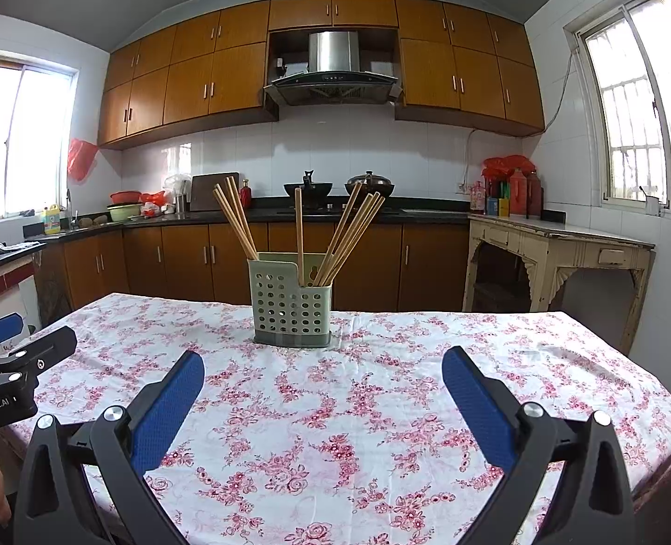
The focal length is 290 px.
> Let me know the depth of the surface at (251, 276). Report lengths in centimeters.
43.1
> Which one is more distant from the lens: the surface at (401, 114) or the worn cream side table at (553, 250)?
surface at (401, 114)
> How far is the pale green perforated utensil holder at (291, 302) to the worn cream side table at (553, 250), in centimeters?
84.8
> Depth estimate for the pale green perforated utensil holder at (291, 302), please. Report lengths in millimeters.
432
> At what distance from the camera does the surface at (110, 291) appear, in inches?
59.9
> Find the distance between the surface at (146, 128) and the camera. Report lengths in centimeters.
163.2
